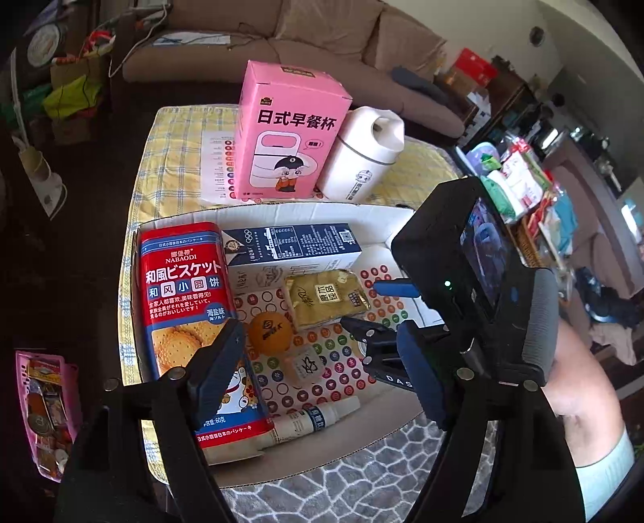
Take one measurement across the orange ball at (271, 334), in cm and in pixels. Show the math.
Physical span ≈ 3.7 cm
Edges: (264, 311), (277, 354)
Span in pixels = √((277 − 264)² + (354 − 311)²) = 45 px
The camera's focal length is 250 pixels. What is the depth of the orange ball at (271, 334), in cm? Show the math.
Distance from the camera = focal length × physical span ÷ span in pixels = 250 × 3.7 ÷ 45 = 20.6 cm
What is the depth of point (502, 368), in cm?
9.4
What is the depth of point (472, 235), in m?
0.099
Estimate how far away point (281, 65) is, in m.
0.210
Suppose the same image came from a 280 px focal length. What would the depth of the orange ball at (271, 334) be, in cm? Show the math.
Distance from the camera = focal length × physical span ÷ span in pixels = 280 × 3.7 ÷ 45 = 23.0 cm
